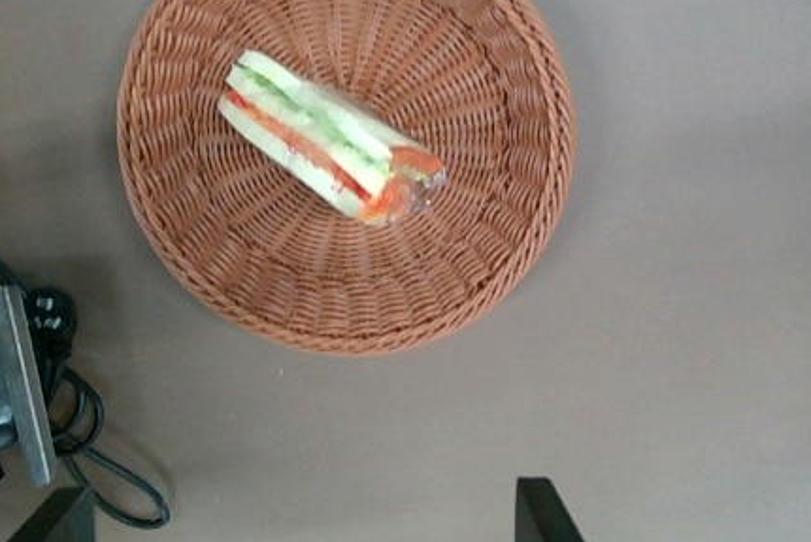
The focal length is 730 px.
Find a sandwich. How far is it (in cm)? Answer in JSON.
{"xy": [332, 138], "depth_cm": 41.9}
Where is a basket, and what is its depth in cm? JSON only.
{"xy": [198, 203], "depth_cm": 51.7}
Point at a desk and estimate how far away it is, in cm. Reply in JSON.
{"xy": [706, 372], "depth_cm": 58.6}
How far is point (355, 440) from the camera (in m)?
0.603
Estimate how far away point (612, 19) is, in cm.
50.1
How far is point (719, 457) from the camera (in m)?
0.611
